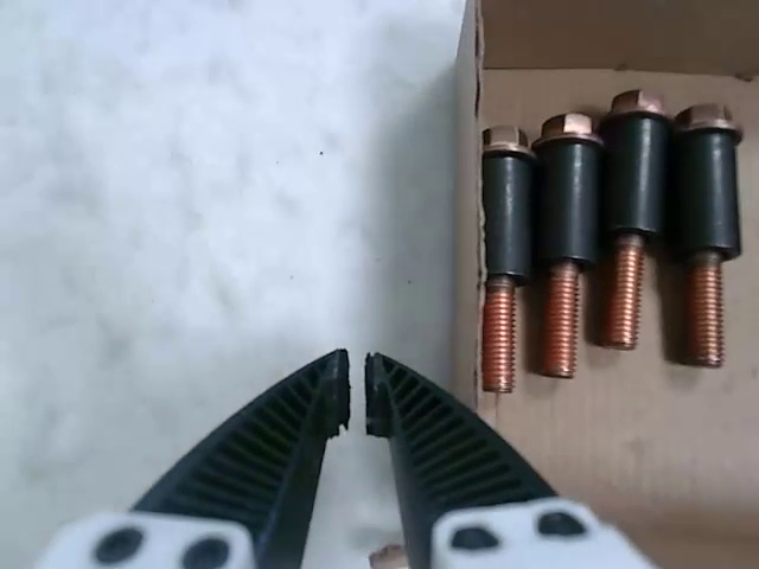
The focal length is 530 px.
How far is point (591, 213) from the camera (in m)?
0.185
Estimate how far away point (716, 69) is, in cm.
20.6
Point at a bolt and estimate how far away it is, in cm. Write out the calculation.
Location: (506, 154)
Opposite edges: (507, 393), (508, 126)
Size in pixels = √((508 - 507)² + (393 - 126)²) = 267 px
Actual size ≈ 9.2 cm
Depth = focal length · actual size / size in pixels = 530 · 9.2 / 267 = 18.3 cm
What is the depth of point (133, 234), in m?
0.206
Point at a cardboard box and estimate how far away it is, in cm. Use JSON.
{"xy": [646, 438], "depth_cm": 19.1}
